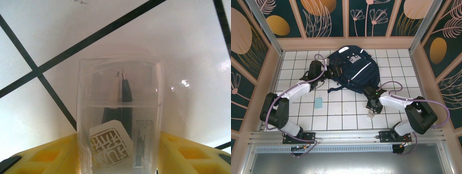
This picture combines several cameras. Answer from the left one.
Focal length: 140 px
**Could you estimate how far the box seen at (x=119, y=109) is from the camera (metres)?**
Roughly 0.08 m

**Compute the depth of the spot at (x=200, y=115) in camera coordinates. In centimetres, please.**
Roughly 9 cm

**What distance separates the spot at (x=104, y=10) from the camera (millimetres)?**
Roughly 71 mm

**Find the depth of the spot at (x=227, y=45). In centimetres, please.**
Roughly 8 cm

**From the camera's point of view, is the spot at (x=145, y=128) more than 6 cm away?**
Yes

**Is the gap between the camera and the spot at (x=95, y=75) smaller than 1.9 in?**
No

